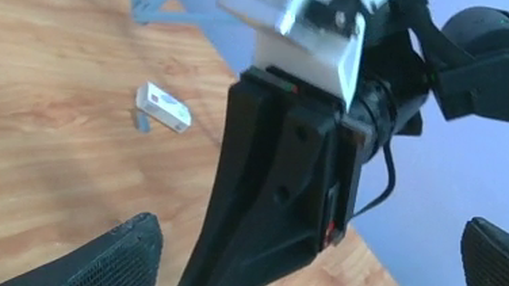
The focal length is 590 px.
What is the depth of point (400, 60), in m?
0.369
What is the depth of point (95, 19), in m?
0.628
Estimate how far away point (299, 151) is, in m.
0.284
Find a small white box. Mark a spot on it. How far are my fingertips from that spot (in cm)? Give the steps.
Where the fingertips would meet: pixel (309, 226), depth ≈ 14.9 cm
Small white box: pixel (164, 107), depth ≈ 58.9 cm
Forward = object depth − fingertip depth = 58.9 − 14.9 = 44.0 cm
Right of the fingertips ≈ -14.8 cm
Down from the fingertips ≈ -6.5 cm
Distance = √(forward² + right² + down²) = √(44.0² + (-14.8)² + (-6.5)²) = 46.9 cm
